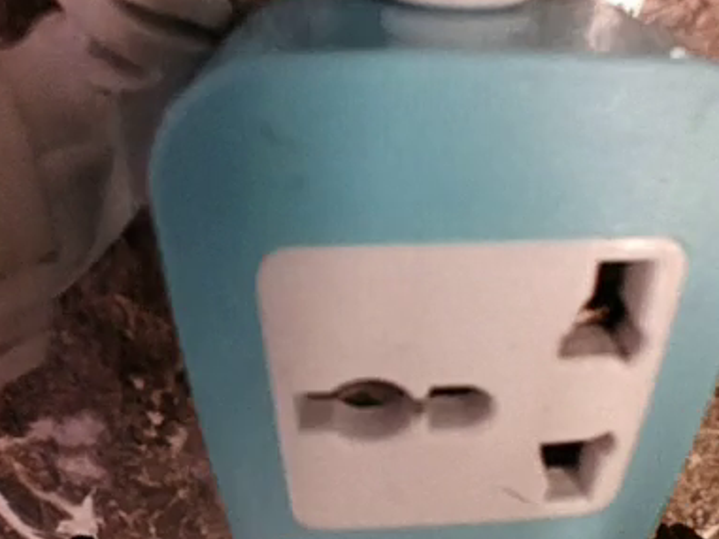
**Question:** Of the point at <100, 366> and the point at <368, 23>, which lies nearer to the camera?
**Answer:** the point at <368, 23>

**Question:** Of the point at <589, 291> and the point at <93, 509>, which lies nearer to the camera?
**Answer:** the point at <589, 291>

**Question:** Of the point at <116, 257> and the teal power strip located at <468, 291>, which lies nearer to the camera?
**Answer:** the teal power strip located at <468, 291>

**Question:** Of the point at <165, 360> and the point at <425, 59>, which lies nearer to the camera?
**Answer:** the point at <425, 59>

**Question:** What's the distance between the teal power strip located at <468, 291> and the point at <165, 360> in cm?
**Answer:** approximately 5.8 cm

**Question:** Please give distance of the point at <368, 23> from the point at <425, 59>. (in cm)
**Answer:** approximately 0.9 cm

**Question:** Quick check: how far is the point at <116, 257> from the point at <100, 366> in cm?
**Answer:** approximately 2.1 cm

